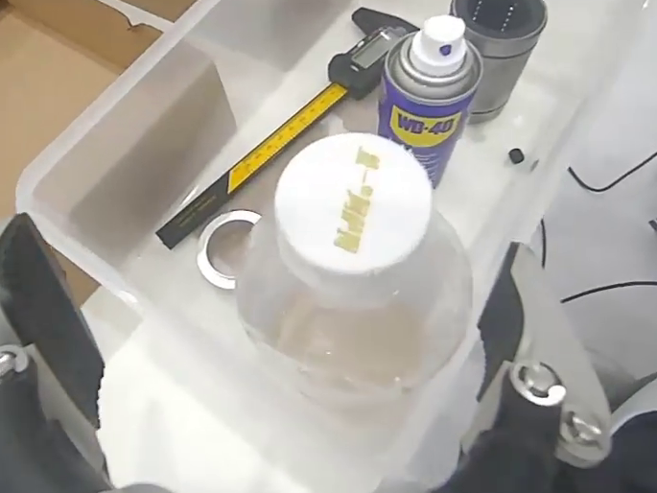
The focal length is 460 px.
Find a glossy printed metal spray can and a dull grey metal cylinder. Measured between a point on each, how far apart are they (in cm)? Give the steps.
Glossy printed metal spray can: at (433, 75), depth ≈ 20.1 cm
Dull grey metal cylinder: at (501, 11), depth ≈ 25.8 cm
Gap across the image ≈ 8.2 cm
Depth gap = 25.8 − 20.1 = 5.7 cm
Straight-line distance = √(gap across the image² + depth gap²) = √(8.2² + 5.7²) = 10.0 cm
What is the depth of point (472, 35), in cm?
24.5
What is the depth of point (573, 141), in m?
0.186
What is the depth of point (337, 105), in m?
0.320
